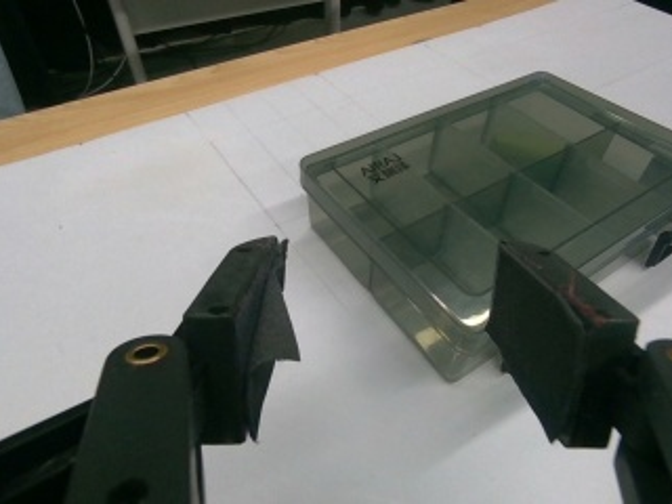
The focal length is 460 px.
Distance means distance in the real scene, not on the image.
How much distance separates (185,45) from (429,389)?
1866mm

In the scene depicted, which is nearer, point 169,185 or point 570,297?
point 570,297

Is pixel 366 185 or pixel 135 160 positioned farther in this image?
pixel 135 160

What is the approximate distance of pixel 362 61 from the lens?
424mm

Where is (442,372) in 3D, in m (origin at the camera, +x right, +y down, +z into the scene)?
(0.049, 0.056, 0.209)

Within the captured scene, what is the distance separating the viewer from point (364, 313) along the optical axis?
23.5 centimetres

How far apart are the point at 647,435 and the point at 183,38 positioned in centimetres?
194.0

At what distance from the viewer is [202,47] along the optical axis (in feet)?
5.763

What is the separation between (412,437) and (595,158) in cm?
18.7

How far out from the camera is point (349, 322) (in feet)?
0.761

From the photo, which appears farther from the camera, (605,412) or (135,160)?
(135,160)

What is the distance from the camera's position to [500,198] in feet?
0.828

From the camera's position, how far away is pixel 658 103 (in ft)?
1.220

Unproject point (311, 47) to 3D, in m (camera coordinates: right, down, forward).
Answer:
(-0.025, -0.214, 0.477)

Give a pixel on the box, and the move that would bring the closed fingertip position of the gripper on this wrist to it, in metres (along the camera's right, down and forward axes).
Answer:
[515,179], offset (0.087, -0.047, 0.134)

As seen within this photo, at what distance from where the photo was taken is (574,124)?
287mm

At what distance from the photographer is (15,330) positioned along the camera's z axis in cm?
23.0

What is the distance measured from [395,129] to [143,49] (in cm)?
165.6
